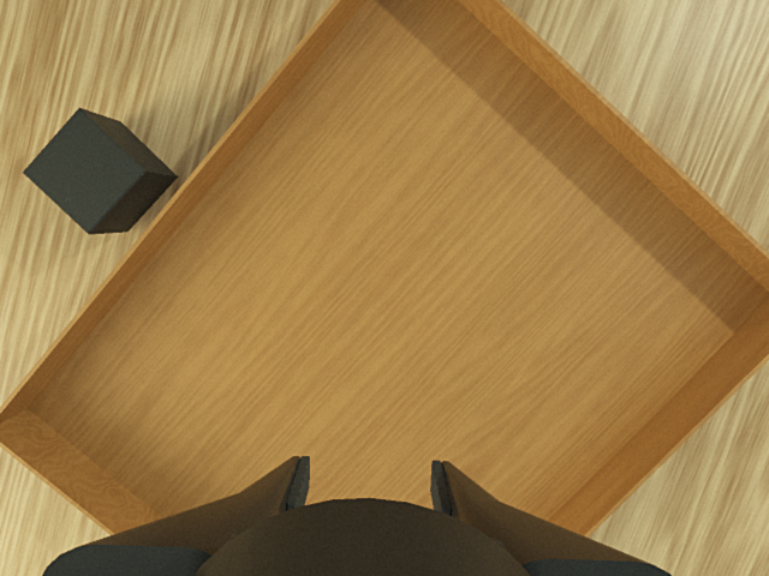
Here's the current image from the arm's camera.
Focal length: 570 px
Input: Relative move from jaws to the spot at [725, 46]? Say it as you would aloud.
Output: Right by eighteen centimetres; up by fifteen centimetres; forward by sixteen centimetres.
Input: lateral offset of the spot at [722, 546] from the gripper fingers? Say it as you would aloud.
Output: Right by nineteen centimetres.
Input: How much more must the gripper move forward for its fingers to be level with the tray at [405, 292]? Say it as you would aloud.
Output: Sixteen centimetres.
